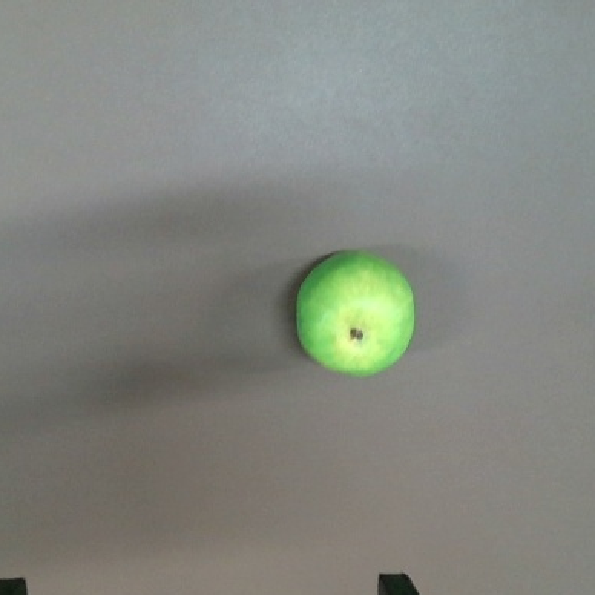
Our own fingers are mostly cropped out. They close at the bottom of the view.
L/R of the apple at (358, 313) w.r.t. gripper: right
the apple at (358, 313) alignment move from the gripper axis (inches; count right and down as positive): [3.3, -2.8]
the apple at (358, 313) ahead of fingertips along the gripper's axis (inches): 8.4
